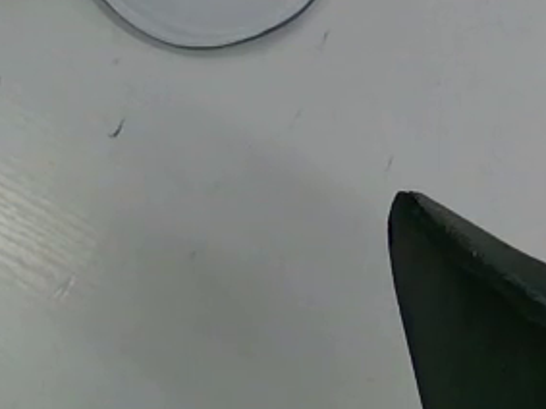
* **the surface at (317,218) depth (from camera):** 0.443 meters.
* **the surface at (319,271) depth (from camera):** 0.438 meters.
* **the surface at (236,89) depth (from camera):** 0.440 meters.
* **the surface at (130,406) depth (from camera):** 0.388 meters.
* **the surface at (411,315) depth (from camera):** 0.141 meters.
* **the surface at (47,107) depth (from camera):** 0.398 meters.
